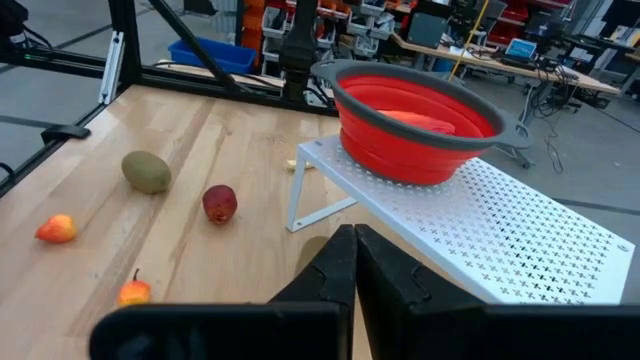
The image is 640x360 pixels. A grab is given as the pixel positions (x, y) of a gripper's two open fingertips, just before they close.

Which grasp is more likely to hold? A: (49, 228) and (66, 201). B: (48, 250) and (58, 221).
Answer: B

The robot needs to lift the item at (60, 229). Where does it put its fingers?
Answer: [[37, 220], [80, 251]]

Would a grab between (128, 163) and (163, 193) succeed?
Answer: Yes

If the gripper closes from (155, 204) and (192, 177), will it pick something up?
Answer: No

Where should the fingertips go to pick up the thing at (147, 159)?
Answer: [[113, 182], [179, 173]]

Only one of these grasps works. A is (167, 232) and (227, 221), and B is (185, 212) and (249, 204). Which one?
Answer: B

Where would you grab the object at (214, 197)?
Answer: [[194, 211], [243, 211]]

